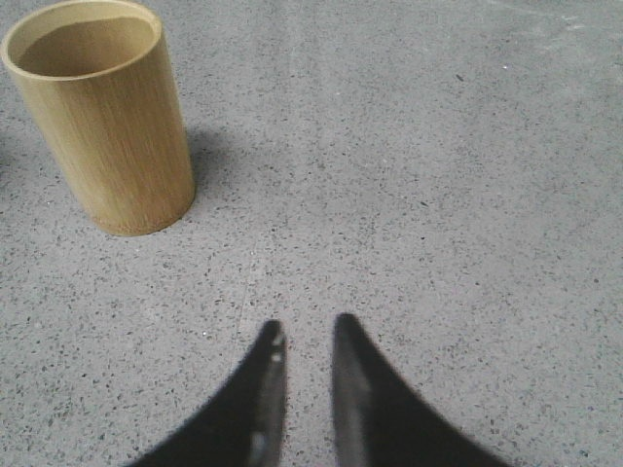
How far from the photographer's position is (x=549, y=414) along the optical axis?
27.0 centimetres

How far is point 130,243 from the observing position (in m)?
0.328

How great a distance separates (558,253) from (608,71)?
10.30 inches

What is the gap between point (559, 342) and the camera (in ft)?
0.975

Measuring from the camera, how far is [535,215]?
0.363 metres

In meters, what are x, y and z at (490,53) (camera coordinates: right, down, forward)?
(0.188, -0.176, 0.501)

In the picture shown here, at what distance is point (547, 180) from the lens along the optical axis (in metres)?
0.386

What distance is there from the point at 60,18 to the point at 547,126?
38.7 cm

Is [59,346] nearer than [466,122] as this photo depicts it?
Yes

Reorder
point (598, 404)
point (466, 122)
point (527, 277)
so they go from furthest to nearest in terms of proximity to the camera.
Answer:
point (466, 122) → point (527, 277) → point (598, 404)

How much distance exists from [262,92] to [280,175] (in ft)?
0.352

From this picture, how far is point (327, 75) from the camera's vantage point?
0.464 m

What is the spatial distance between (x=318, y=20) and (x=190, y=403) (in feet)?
1.379

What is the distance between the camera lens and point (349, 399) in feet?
0.273

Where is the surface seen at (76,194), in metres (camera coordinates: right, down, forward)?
(-0.150, -0.018, 0.312)

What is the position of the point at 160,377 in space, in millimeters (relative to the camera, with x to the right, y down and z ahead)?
(-84, 88, 272)

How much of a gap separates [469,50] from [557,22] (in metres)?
0.129

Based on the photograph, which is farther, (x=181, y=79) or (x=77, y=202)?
(x=181, y=79)

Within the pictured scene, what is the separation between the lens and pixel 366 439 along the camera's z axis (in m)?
0.067

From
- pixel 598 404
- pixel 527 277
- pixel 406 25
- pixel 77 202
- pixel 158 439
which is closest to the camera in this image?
pixel 158 439

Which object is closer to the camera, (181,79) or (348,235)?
(348,235)

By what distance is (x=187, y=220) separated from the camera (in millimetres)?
343

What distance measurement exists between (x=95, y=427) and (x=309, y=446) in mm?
113
